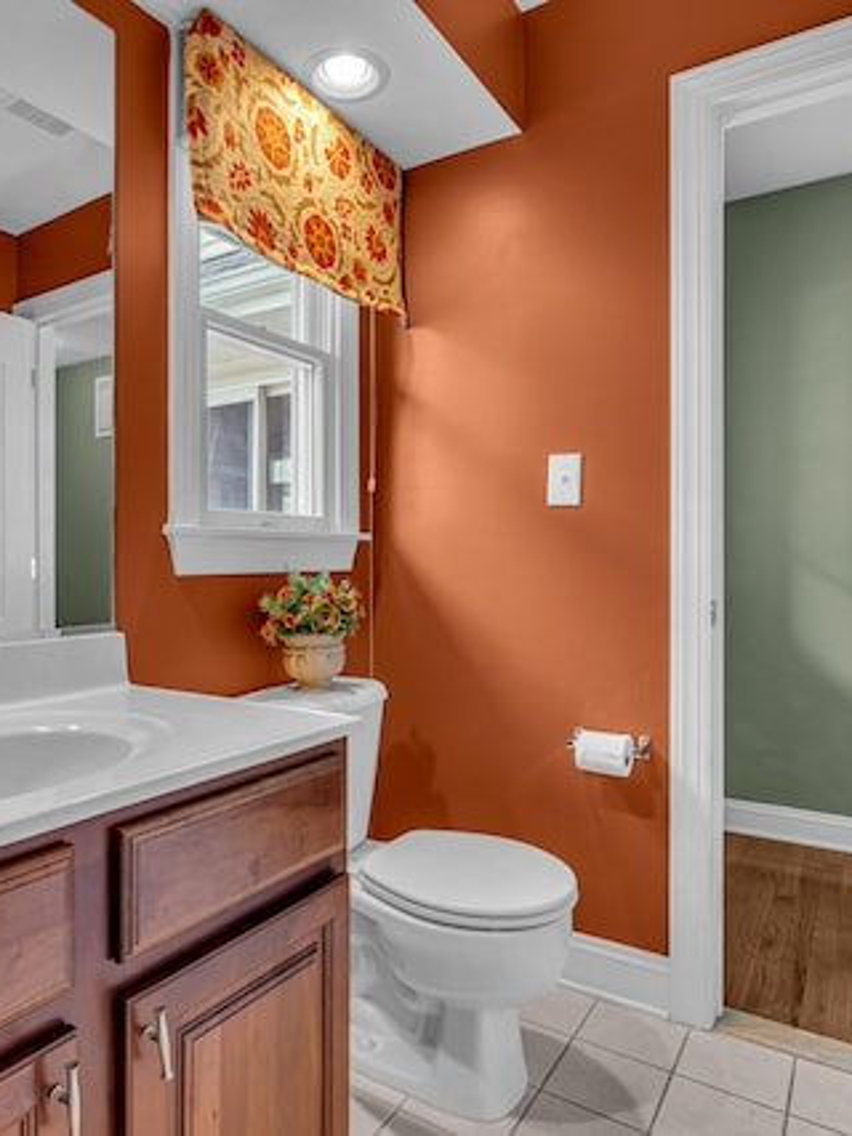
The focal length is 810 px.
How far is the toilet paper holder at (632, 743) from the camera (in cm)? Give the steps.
Edge pixels: (568, 740), (649, 749)
Physical size ≈ 18.7 cm
Size in the image = √((649 − 568)² + (749 − 740)²) = 81 px
Distance = focal length × physical size / size in the image = 810 × 18.7 / 81 = 187.0 cm
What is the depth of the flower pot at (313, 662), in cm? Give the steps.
Edge pixels: (282, 661), (345, 661)
Physical size ≈ 14.8 cm
Size in the image = 345 − 282 = 63 px
Distance = focal length × physical size / size in the image = 810 × 14.8 / 63 = 190.3 cm
